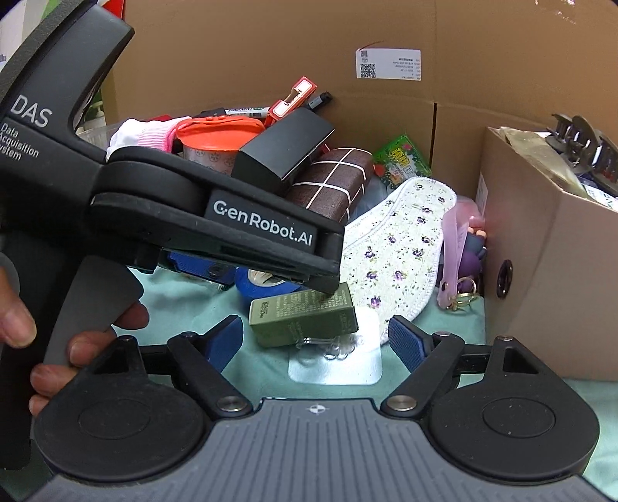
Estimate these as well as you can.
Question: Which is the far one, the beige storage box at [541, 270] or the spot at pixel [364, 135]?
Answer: Of the beige storage box at [541, 270] and the spot at pixel [364, 135], the camera is farther from the spot at pixel [364, 135].

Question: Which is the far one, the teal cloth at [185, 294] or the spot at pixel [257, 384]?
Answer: Of the teal cloth at [185, 294] and the spot at pixel [257, 384], the camera is farther from the teal cloth at [185, 294].

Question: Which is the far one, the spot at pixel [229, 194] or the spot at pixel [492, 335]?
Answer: Of the spot at pixel [229, 194] and the spot at pixel [492, 335], the camera is farther from the spot at pixel [492, 335].

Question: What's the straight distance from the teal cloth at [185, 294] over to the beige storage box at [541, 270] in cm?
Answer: The vector from the teal cloth at [185, 294] to the beige storage box at [541, 270] has a length of 23.7 centimetres.

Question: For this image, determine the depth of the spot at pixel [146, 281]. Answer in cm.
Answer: The picture puts the spot at pixel [146, 281] at a depth of 22.4 centimetres.

